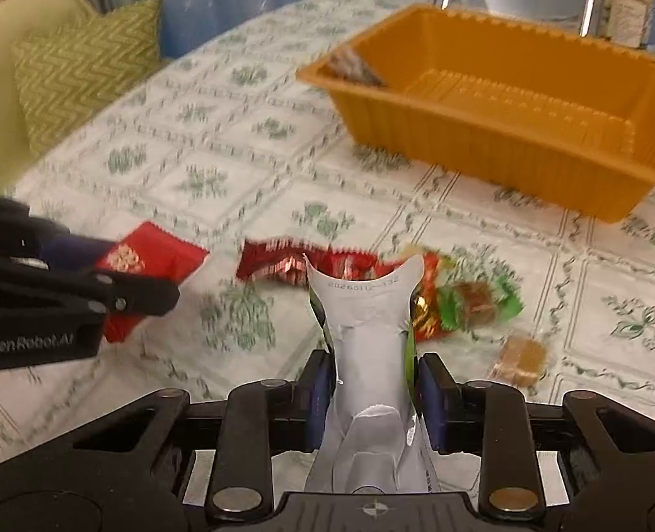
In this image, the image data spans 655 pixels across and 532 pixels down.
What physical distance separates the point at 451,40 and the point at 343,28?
0.21m

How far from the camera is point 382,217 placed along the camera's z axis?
0.954 feet

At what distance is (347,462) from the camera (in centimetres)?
11.7

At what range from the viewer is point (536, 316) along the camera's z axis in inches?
8.90

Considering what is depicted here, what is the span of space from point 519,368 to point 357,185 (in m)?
0.17

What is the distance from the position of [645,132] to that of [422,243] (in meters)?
0.23

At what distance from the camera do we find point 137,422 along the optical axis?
82 mm

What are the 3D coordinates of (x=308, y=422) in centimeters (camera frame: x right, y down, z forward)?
(-0.4, 3.1, 8.9)

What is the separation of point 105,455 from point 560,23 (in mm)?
597

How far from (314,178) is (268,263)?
98 mm

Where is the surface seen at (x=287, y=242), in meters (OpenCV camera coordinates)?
(-0.022, -0.013, 0.260)

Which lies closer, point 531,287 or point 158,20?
point 531,287

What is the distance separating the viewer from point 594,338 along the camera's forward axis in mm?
210

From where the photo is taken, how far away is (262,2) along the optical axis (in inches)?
36.51

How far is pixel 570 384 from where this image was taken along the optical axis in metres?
0.19

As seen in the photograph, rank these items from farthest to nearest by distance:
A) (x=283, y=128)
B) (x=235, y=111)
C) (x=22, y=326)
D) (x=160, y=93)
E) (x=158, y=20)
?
(x=158, y=20), (x=160, y=93), (x=235, y=111), (x=283, y=128), (x=22, y=326)

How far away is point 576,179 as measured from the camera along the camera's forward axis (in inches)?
10.04

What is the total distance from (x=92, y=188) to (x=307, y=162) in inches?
7.01

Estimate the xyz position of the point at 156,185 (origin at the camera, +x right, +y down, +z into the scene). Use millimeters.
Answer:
(-130, -60, 338)

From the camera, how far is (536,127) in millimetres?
356

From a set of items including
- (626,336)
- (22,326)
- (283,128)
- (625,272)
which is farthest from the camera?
(283,128)

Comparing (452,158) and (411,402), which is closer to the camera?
(411,402)

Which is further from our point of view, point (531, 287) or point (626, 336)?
point (531, 287)
